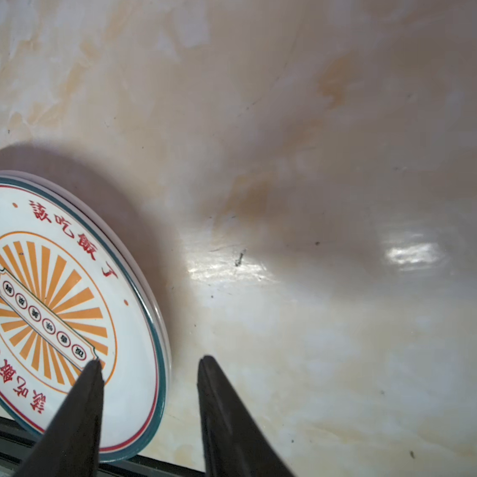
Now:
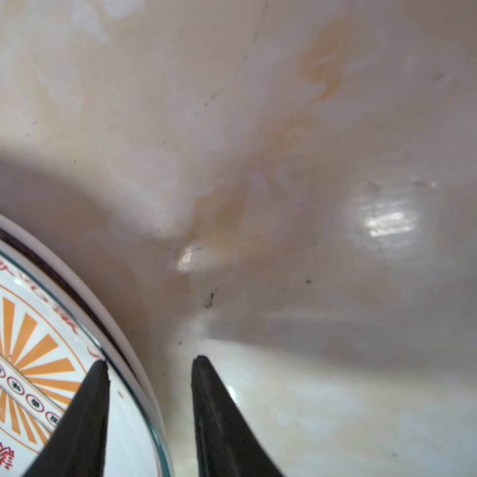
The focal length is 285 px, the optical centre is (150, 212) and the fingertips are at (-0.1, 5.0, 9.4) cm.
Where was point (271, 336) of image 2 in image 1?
[287, 290]
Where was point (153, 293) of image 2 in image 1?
[194, 253]
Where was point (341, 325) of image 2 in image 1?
[342, 280]
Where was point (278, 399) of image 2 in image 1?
[289, 345]
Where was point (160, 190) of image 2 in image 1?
[208, 171]
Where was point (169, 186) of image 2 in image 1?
[214, 168]
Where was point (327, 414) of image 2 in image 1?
[329, 358]
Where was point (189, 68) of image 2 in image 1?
[237, 82]
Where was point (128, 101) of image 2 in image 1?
[189, 104]
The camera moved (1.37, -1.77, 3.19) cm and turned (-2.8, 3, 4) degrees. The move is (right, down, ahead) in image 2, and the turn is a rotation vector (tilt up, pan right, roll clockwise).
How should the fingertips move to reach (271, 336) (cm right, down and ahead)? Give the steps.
In image 1: (287, 290)
Lens distortion: small
Without the rotation = (287, 290) rotated by (2.8, -3, -4) degrees = (272, 265)
Shift in y = 265 - 336 = -71 px
Pixels from centre = 265 - 212 = 53 px
Depth = (focal length * move down - pixels from centre * move ahead) / shift = (285 * (-1.77) - 53 * 3.19) / (-71) = (-504.45 - 169.07) / (-71) = -673.52 / (-71) = 9.5 cm
Right of the camera: about 4.0 cm
Down from the camera: about 3.9 cm
From the fingertips = (right, down, depth) - fingertips = (4.0, 3.9, 9.5) - (-0.1, 5.0, 9.4) = (4.1, -1.1, 0.1) cm
If I closed now, would that point be between the fingertips? maybe
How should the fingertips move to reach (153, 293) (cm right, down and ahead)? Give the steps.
In image 1: (194, 253)
Lens distortion: small
Without the rotation = (194, 253) rotated by (2.8, -3, -4) degrees = (181, 236)
Shift in y = 236 - 293 = -57 px
Pixels from centre = 236 - 212 = 24 px
Depth = (focal length * move down - pixels from centre * move ahead) / shift = (285 * (-1.77) - 24 * 3.19) / (-57) = (-504.45 - 76.56) / (-57) = -581.01 / (-57) = 10.2 cm
Right of the camera: about 0.1 cm
Down from the camera: about 2.7 cm
From the fingertips = (right, down, depth) - fingertips = (0.1, 2.7, 10.2) - (-0.1, 5.0, 9.4) = (0.2, -2.3, 0.8) cm
If I closed now, would that point be between the fingertips? no
